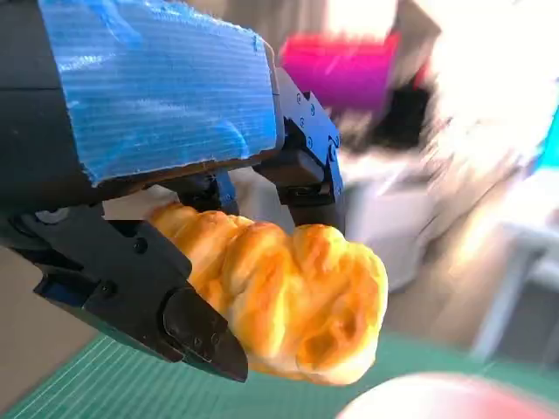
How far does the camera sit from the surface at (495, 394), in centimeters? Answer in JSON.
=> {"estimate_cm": 23.0}
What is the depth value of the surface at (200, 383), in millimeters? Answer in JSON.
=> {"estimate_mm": 316}
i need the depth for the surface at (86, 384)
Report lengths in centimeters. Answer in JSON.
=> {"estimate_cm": 29.4}
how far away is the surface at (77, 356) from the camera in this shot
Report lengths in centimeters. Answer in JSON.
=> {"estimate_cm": 32.2}
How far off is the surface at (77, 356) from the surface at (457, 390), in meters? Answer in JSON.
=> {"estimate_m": 0.327}
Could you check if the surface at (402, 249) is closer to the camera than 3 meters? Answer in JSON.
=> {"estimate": true}
